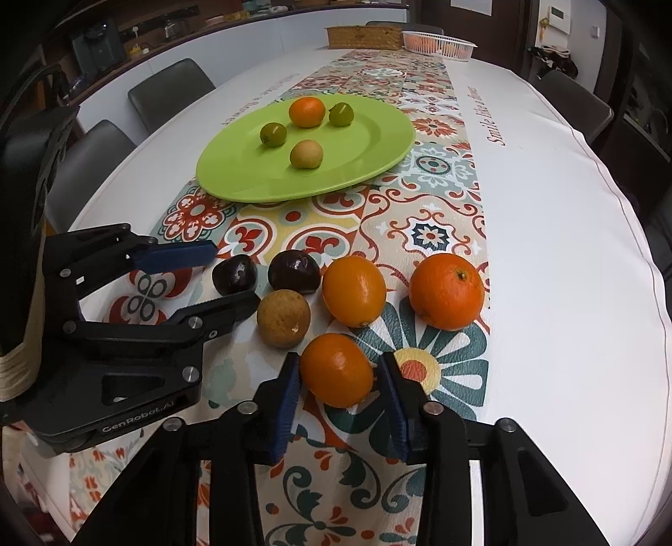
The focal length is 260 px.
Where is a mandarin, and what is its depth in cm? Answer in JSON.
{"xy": [336, 370], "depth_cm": 10.5}
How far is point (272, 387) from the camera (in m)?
0.09
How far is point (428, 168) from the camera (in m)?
0.20
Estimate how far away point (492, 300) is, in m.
0.14
